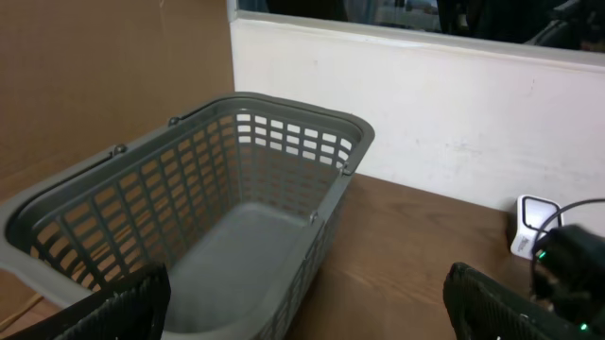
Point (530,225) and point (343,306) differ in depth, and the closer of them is point (343,306).
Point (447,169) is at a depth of 767mm.
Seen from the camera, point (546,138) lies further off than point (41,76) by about 216mm.
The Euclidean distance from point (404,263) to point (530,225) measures 277mm.
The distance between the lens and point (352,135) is 502mm.
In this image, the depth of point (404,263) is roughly 617mm.
